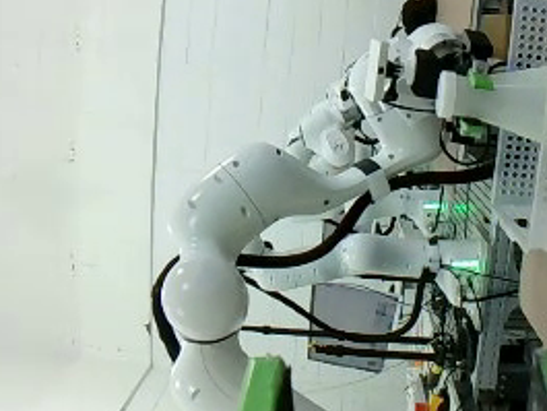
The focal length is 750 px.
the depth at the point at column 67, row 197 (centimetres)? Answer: 460.9 cm
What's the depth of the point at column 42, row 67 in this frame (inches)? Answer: 173.8 in
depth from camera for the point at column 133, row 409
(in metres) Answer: 4.418 m
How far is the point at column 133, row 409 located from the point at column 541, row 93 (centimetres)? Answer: 405.9 cm
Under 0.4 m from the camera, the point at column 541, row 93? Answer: no
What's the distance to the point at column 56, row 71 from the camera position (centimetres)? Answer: 442.2 cm
